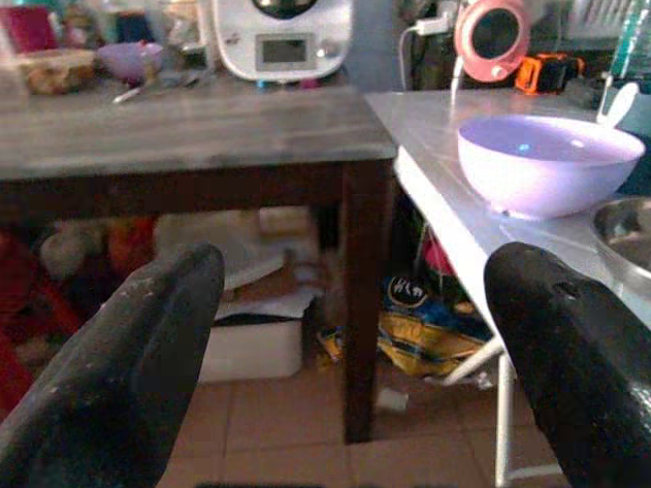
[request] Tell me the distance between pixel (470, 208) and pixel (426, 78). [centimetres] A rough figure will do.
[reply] They're about 73cm apart.
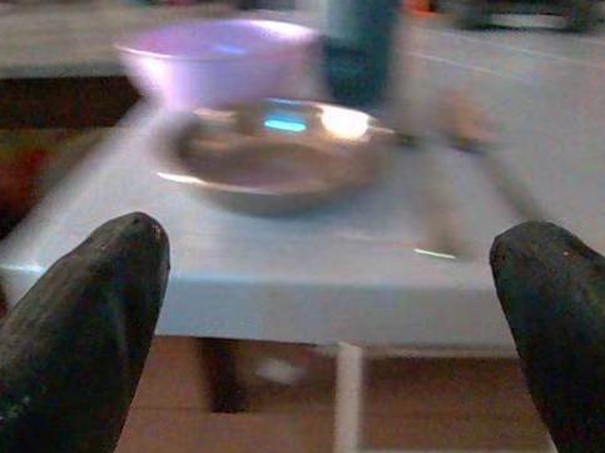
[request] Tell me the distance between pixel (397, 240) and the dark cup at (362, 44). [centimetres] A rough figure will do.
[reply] They're about 20cm apart.
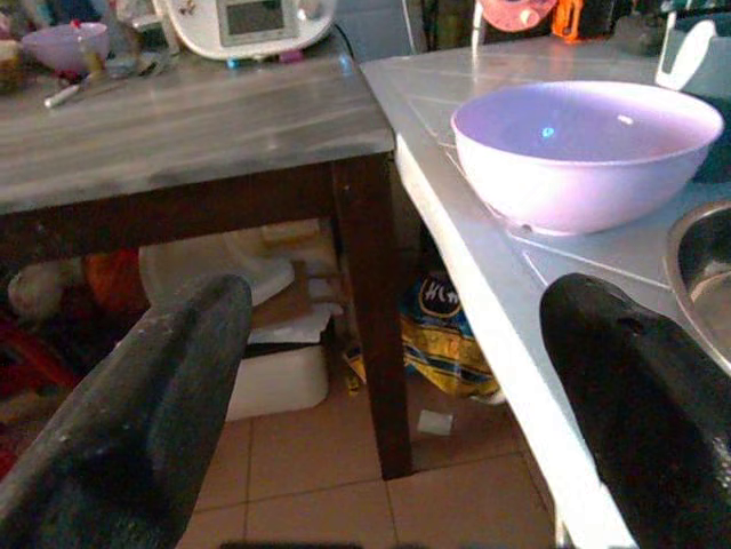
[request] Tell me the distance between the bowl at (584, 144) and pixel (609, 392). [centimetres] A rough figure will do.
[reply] They're about 27cm apart.
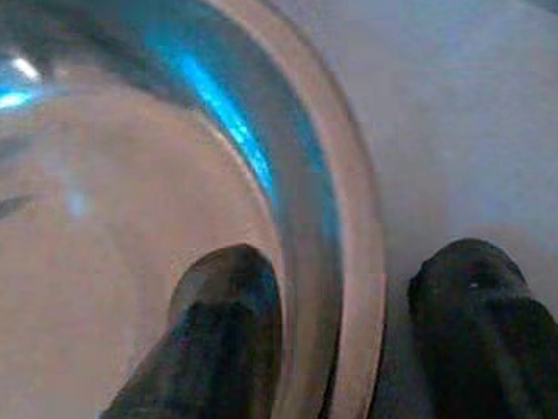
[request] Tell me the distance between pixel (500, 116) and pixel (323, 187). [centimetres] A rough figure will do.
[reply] They're about 4cm apart.
